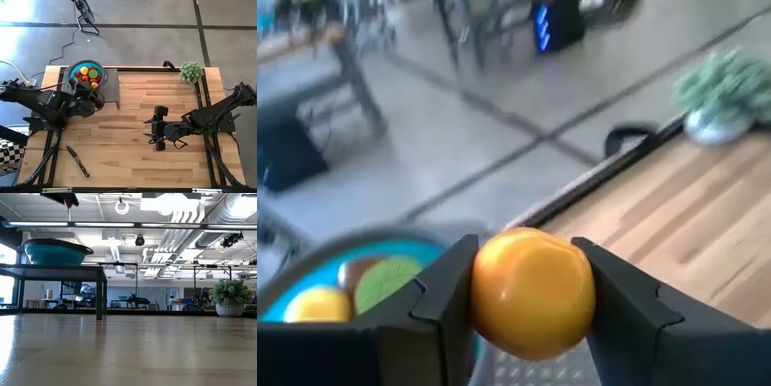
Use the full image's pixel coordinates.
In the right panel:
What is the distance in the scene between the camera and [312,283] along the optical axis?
0.28 metres

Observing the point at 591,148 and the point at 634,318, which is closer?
the point at 634,318

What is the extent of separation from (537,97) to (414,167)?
1.26 m

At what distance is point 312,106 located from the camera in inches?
112.48

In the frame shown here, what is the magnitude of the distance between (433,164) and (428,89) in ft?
4.70

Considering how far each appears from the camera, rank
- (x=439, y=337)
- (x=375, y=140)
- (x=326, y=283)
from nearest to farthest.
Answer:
1. (x=439, y=337)
2. (x=326, y=283)
3. (x=375, y=140)

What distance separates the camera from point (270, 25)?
2598 millimetres

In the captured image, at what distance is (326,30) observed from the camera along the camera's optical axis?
2458 mm

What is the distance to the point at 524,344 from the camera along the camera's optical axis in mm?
75

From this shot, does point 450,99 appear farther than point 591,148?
Yes

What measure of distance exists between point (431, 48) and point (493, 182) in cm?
290.9

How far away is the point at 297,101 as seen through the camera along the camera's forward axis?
8.071ft

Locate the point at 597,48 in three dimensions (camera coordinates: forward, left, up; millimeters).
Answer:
(3640, -860, 1496)

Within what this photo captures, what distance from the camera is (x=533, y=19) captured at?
3690mm

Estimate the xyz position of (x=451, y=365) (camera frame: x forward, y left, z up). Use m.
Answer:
(0.071, 0.013, -0.036)

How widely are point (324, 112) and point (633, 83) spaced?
8.750 ft

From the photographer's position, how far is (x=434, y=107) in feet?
10.46

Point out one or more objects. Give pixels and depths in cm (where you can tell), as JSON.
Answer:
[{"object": "bowl", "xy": [282, 302]}, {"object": "round orange fruit", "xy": [533, 295], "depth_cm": 7.4}]
